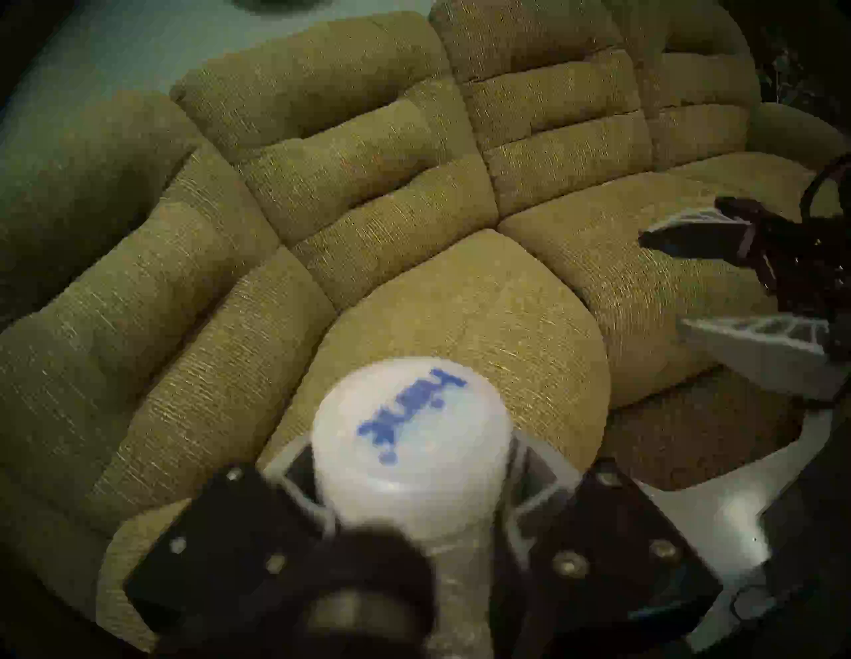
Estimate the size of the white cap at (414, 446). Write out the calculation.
Actual size ~ 5.1 cm
Endpoints: (312, 426), (506, 464)
Size in the image = sqrt((506 - 312)**2 + (464 - 426)**2) = 198 px
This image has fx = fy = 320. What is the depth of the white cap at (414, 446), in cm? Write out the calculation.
Depth = focal length * actual size / size in the image = 320 * 5.1 / 198 = 8.2 cm
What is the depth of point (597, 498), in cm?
6.9
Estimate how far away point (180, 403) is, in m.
0.451
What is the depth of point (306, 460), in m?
0.090
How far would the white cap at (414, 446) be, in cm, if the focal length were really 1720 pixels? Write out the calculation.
Depth = focal length * actual size / size in the image = 1720 * 5.1 / 198 = 44.3 cm
